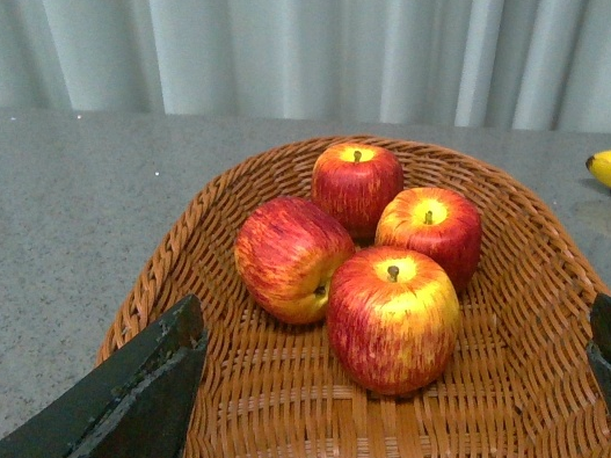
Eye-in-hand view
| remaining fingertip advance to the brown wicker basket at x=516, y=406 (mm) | 78 |
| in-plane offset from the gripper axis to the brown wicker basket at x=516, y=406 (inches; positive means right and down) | [+3.2, +5.6] |
